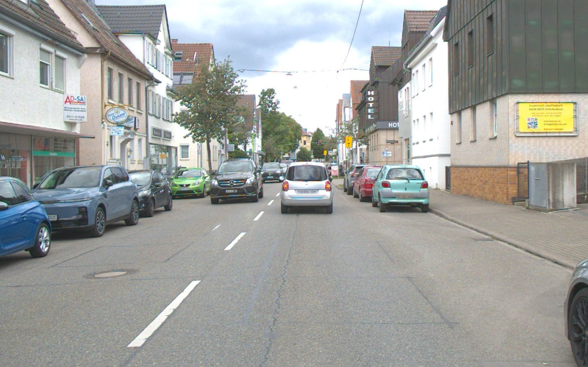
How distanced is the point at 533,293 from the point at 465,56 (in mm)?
19058

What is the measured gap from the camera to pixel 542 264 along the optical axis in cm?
994

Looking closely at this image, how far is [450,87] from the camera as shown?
91.1 ft

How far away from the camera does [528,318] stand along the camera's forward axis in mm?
6391

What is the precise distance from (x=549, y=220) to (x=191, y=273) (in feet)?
33.1

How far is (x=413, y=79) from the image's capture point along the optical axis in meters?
38.5

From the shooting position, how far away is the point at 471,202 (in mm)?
22576

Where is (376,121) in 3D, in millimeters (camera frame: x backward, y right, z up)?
(-57769, 7732, 5515)

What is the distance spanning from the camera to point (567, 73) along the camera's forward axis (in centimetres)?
1989

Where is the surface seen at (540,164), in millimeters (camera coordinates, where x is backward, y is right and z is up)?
(-17679, 7089, 510)

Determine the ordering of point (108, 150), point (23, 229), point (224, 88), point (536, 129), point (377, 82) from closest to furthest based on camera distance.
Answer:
1. point (23, 229)
2. point (536, 129)
3. point (108, 150)
4. point (224, 88)
5. point (377, 82)

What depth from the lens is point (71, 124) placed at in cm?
2468

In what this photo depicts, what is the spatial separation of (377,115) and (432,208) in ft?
121

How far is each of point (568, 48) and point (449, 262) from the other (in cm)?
1285

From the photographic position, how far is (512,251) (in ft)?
37.5

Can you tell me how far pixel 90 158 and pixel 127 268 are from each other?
19885 millimetres

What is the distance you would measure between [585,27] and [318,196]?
10.3 metres

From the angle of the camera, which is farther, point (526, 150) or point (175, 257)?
point (526, 150)

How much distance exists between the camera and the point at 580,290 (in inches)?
187

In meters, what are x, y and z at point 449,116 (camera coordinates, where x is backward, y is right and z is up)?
(-30.83, 7.76, 3.20)

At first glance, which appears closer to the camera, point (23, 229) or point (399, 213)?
point (23, 229)

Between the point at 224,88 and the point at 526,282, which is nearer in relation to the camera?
the point at 526,282

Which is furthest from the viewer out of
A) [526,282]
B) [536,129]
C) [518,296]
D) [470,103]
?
[470,103]
